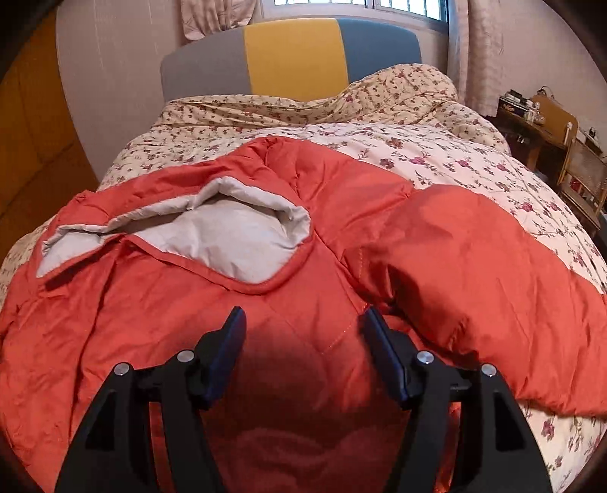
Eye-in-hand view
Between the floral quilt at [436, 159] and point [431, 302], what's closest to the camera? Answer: point [431, 302]
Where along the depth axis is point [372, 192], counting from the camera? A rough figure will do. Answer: 187 millimetres
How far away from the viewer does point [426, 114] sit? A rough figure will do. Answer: 735 millimetres
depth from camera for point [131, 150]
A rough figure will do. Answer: 541 millimetres
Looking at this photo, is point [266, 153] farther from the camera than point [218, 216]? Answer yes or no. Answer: yes
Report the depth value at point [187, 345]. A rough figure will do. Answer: 108 millimetres
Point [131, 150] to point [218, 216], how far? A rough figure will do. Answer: 682 millimetres
